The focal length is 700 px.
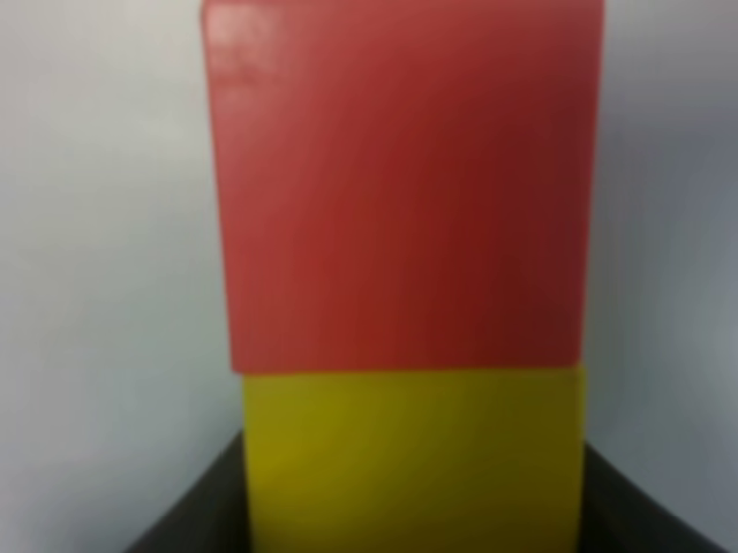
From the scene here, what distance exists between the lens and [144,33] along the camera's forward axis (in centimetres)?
11.7

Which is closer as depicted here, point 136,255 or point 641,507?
point 641,507

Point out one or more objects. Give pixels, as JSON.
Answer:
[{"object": "yellow cube", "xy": [411, 461]}, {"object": "red cube", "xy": [403, 184]}]

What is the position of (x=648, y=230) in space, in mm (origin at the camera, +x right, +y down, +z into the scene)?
(50, -8, 129)

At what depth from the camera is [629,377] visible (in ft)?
0.446

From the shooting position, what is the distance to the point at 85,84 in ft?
0.387

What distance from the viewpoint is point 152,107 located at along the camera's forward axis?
119 mm

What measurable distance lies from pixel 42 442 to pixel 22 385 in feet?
0.039

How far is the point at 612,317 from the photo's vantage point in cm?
13.3

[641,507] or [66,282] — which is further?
[66,282]

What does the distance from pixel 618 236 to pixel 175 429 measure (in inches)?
3.51

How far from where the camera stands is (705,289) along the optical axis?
133 millimetres

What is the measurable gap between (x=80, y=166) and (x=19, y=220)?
14 mm

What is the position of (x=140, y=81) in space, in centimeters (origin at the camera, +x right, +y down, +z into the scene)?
(-3.9, -3.3, 11.8)

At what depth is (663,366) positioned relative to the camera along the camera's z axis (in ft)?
0.447

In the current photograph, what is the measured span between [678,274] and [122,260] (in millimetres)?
101

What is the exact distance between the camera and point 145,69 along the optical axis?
4.65 inches
